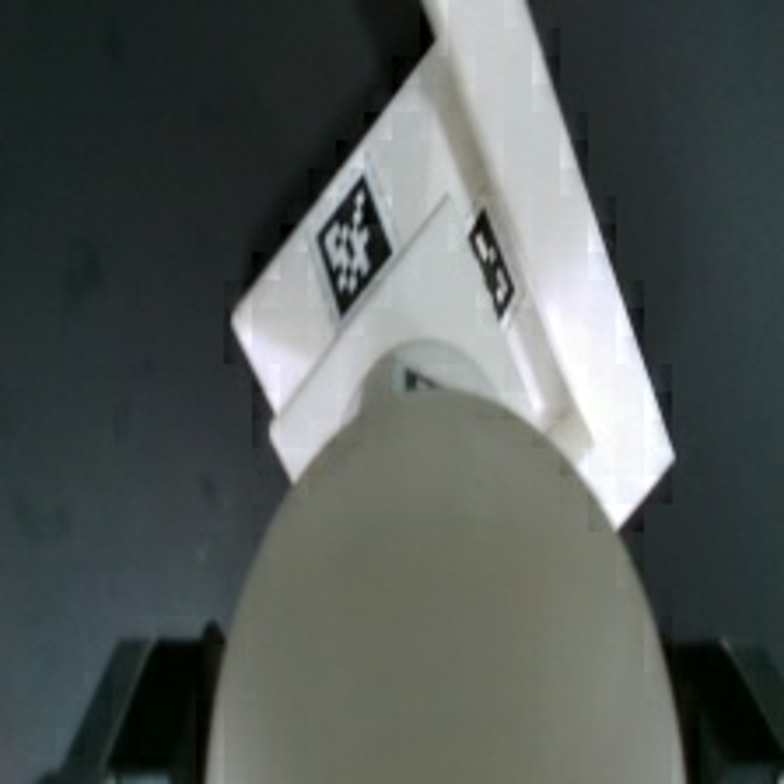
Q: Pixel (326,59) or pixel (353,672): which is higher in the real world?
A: It's pixel (353,672).
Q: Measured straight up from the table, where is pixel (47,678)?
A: It's 0.0 centimeters up.
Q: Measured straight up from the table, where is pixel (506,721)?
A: Its height is 14.4 centimeters.
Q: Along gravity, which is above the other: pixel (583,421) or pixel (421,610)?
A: Pixel (421,610) is higher.
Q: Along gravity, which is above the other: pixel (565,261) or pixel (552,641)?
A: It's pixel (552,641).
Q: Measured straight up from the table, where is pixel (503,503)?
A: It's 13.3 centimeters up.
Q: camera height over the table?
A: The camera is at 19.8 centimeters.
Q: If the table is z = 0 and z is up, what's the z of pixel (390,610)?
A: It's 13.9 centimeters up.
